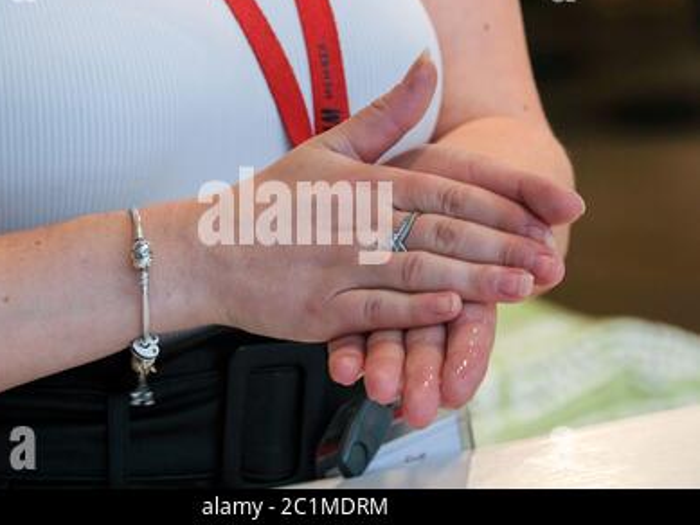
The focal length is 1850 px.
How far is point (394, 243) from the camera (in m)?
0.83
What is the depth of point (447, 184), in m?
0.84
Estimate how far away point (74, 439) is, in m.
0.85
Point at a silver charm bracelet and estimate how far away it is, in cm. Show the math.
Pixel: (146, 337)
Edges: (135, 209), (144, 405)
Size in pixels = sqrt((144 - 135)**2 + (405 - 209)**2) = 196 px
Actual size ~ 8.7 cm
Depth = focal length * actual size / size in pixels = 1850 * 8.7 / 196 = 82.1 cm
